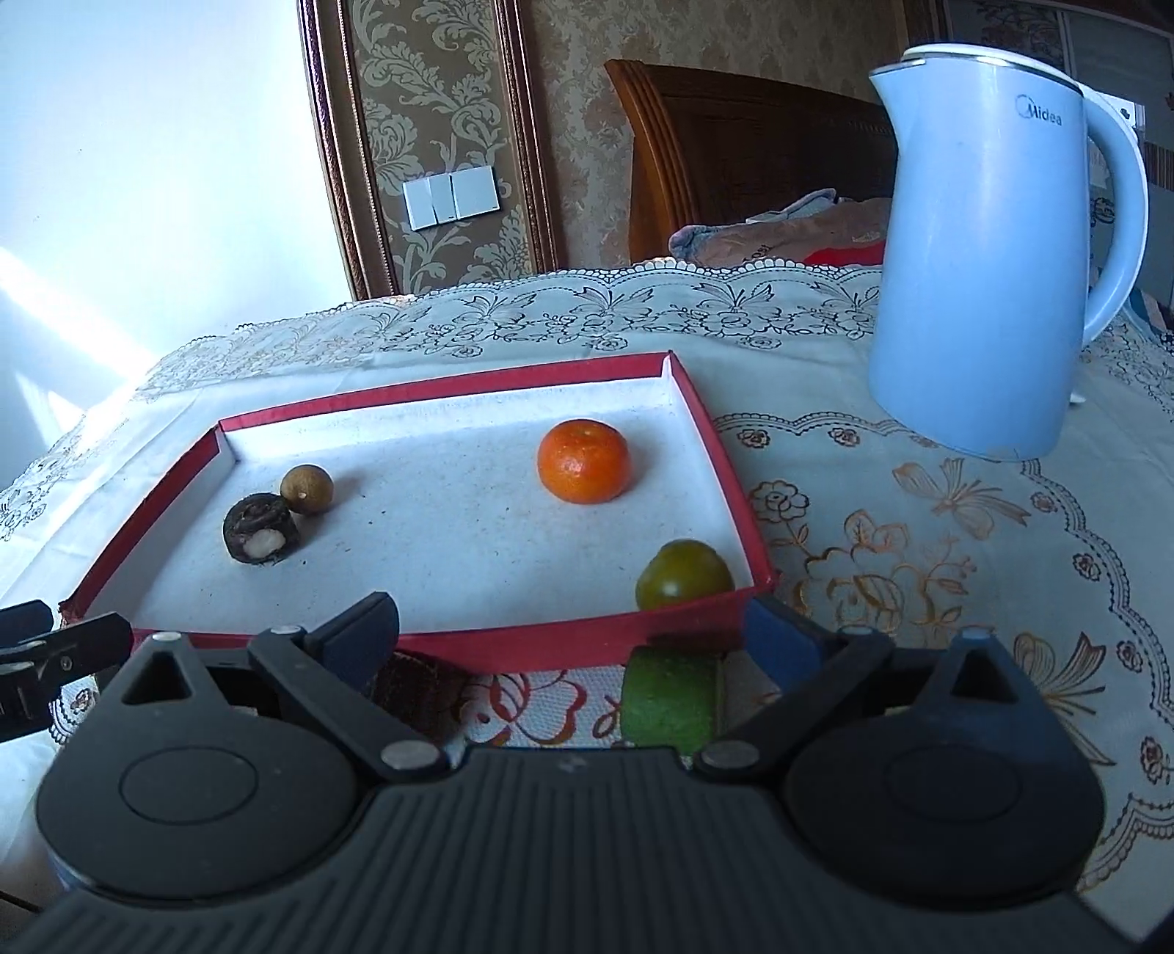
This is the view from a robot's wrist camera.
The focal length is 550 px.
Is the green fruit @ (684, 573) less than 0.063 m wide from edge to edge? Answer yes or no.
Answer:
Yes
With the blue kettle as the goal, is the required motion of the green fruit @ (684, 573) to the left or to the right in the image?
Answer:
Right
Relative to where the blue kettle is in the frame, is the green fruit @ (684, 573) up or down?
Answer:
Down
